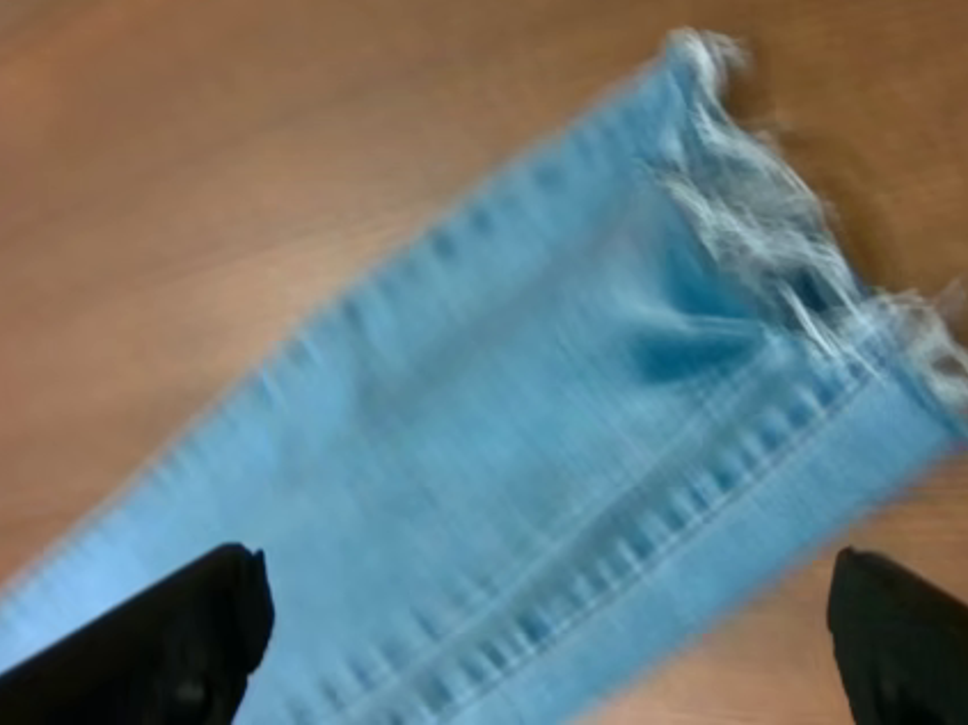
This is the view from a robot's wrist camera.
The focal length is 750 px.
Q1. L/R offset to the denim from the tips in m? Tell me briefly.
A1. 0.016 meters right, approximately.

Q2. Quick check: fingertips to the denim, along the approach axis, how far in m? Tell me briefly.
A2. Approximately 0.115 meters.

